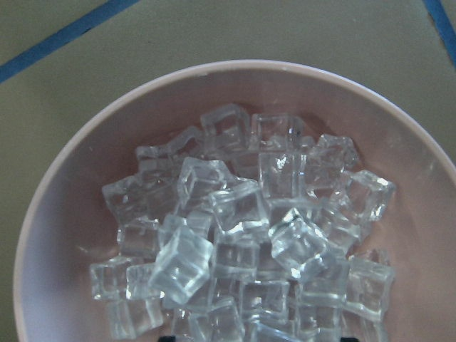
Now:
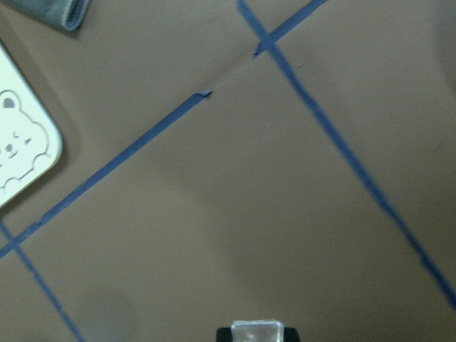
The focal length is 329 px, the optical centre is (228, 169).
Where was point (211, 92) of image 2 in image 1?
out of view
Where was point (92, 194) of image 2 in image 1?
out of view
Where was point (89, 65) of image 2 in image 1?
out of view
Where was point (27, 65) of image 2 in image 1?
out of view
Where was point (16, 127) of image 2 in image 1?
out of view
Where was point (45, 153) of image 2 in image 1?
out of view
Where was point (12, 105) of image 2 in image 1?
out of view
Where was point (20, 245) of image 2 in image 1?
out of view
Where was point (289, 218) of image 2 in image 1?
out of view
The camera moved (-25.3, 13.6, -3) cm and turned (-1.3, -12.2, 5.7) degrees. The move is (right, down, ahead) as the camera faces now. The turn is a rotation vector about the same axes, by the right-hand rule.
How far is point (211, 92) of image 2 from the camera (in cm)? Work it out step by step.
In image 1: out of view, so can't triangulate
Depth ≈ 33.6 cm
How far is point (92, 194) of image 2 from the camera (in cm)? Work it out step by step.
In image 1: out of view, so can't triangulate
Depth ≈ 38.1 cm
